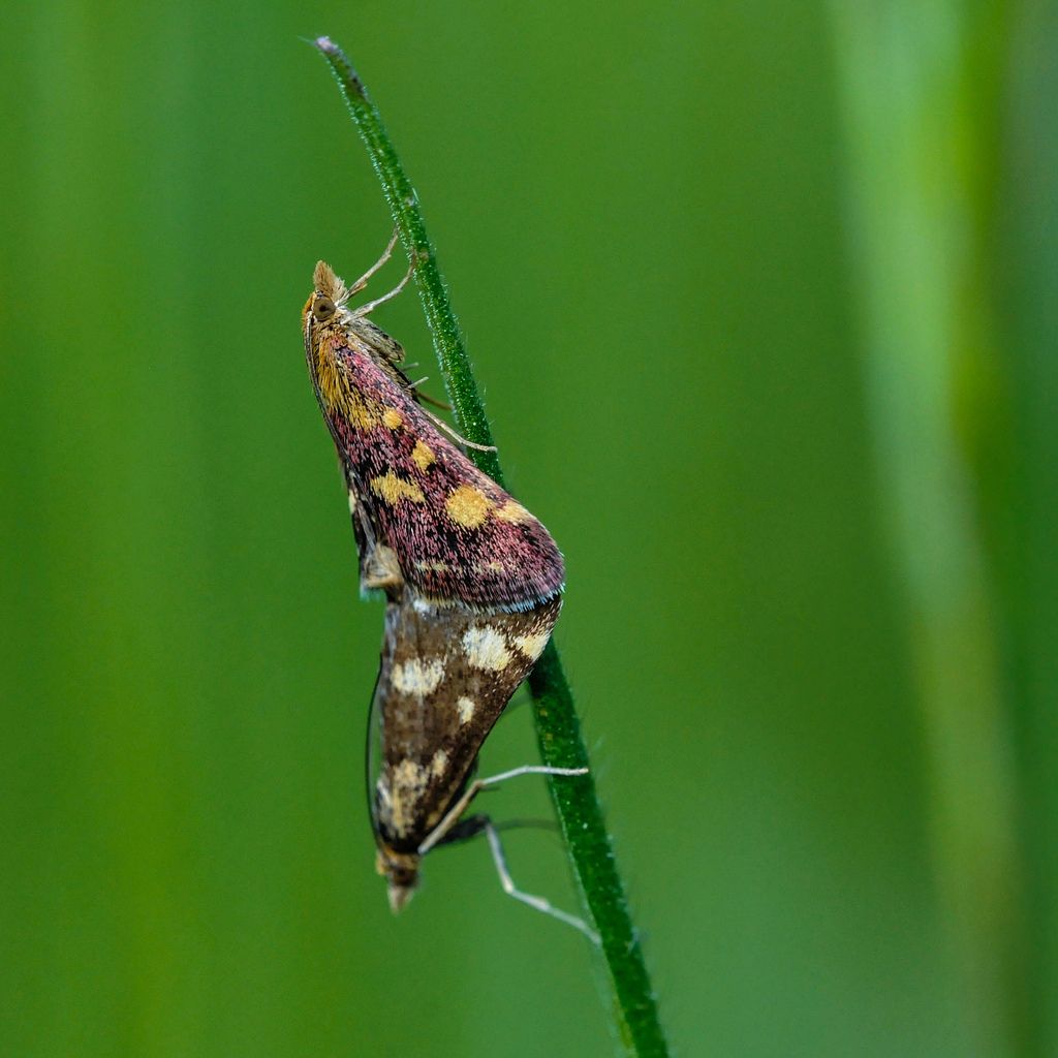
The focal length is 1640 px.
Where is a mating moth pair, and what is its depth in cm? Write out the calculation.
Position in the image: (429, 584)
Edges: (392, 240), (508, 891)
Apparent size = sqrt((508 - 392)^2 + (891 - 240)^2) = 661 px
Physical size: about 1.8 cm
Distance = focal length * physical size / apparent size = 1640 * 1.8 / 661 = 4.5 cm
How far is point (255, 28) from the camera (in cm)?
4.5
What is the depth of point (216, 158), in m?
0.04
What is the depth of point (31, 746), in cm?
4.4
